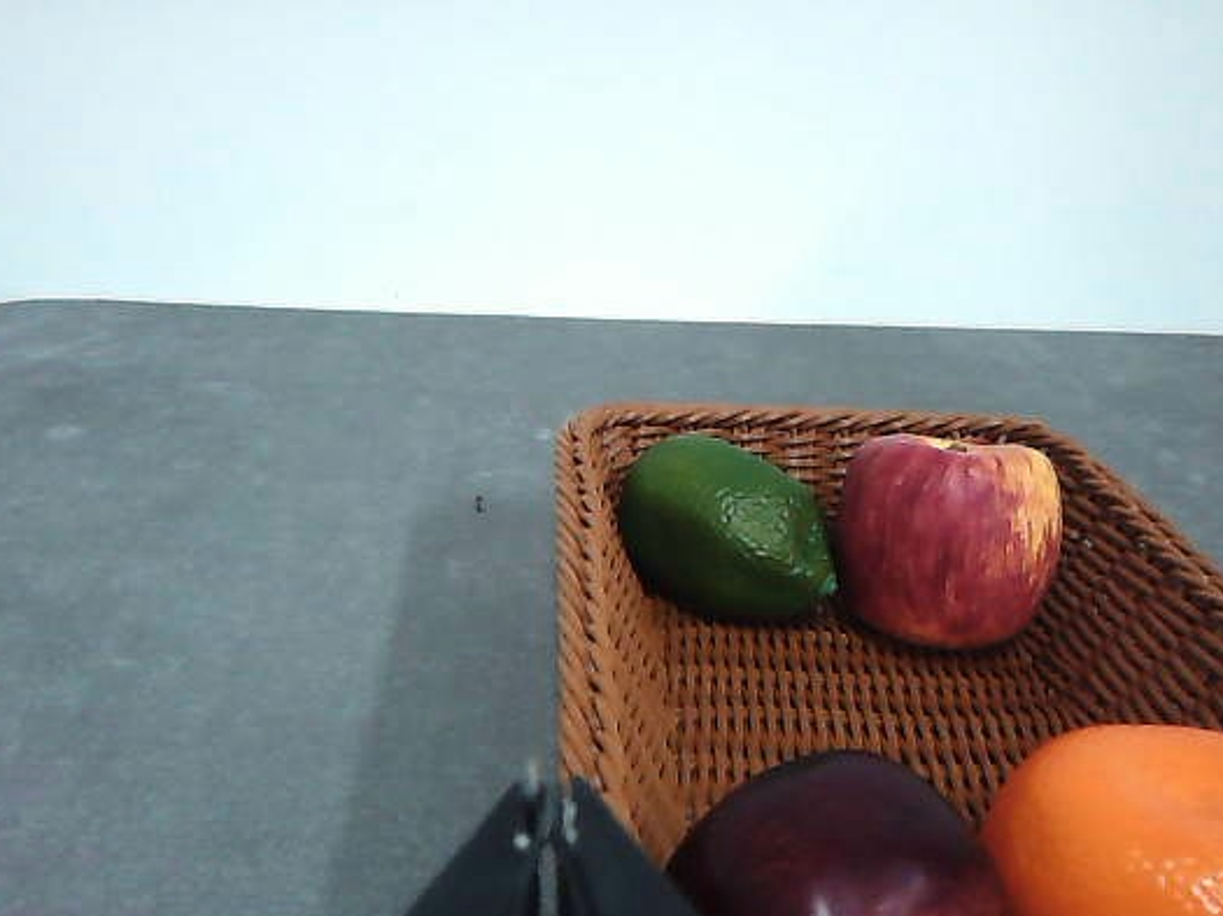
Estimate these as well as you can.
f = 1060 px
In this image, which is closer: the basket or the orange?
Answer:
orange
Which is nearer in depth, the dark red fruit at (842, 891) or the green fruit at (723, 525)?
Answer:
dark red fruit
Planning a pinch grasp on the green fruit at (723, 525): how wide is it? I need it in cm. Number only.
Answer:
8.3
Tell me the distance from the camera to the red-yellow apple. I need it in cm. Number only.
Answer:
33.1
Straight-line distance, the basket at (762, 702) to the dark red fruit at (842, 891)? I need it in cm. Number only.
Answer:
14.2
